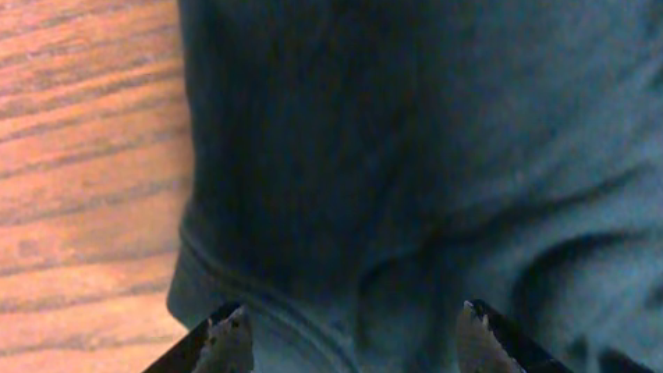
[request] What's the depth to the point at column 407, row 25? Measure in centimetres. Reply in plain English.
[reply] About 10.5 cm from the camera.
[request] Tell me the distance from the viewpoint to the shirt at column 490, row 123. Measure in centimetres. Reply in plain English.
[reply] It's roughly 10.9 cm from the lens.
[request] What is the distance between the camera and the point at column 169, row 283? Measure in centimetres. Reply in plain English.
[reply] It's about 11.7 cm away.
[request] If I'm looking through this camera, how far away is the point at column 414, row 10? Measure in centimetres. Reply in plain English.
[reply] I'd estimate 10.4 cm.
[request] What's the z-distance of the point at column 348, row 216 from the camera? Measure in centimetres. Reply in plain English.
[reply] I'd say 11.3 cm.
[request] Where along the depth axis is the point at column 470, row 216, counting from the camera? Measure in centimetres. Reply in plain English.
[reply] Somewhere near 11.2 cm.
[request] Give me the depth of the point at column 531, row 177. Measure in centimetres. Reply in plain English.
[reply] I'd say 11.0 cm.
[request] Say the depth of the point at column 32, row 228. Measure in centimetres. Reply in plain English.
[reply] 11.6 cm, roughly.
